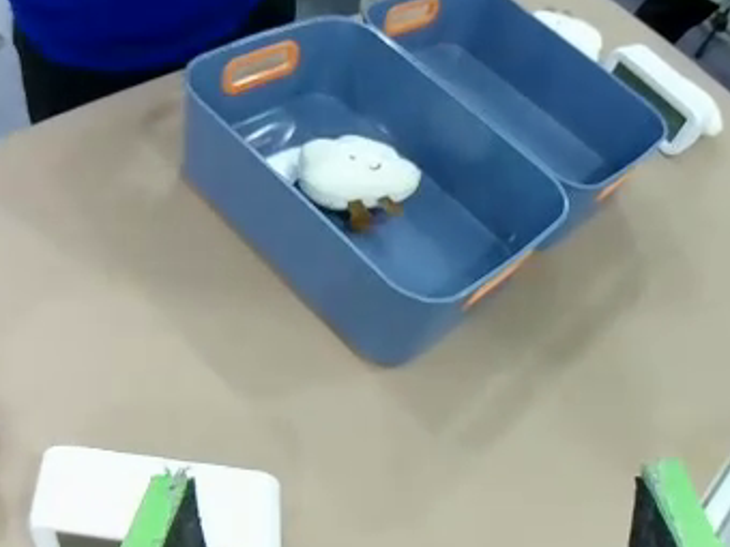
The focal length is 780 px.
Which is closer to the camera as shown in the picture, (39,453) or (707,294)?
(39,453)

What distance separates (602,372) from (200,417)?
329mm

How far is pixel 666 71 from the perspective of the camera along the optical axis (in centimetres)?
84.4

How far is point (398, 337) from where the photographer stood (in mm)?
529

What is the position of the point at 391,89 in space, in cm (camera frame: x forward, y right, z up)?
(68.1, 2.3, 16.5)

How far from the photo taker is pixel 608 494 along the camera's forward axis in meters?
0.55

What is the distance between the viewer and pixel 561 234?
0.70m

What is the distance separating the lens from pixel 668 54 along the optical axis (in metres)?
1.03

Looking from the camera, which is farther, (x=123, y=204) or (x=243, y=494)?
(x=123, y=204)

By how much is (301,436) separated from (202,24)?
1.587 feet

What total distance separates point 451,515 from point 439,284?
19.7 cm

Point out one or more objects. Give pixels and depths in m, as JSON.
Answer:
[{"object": "cloud plush", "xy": [353, 172], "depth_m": 0.608}]

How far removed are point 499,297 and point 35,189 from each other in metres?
0.39

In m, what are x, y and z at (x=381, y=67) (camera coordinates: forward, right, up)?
(0.677, 0.013, 0.183)

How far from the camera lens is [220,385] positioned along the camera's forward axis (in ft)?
1.71

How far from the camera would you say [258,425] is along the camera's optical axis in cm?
51.0

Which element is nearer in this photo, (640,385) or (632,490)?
(632,490)

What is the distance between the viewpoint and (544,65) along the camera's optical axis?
0.79 metres
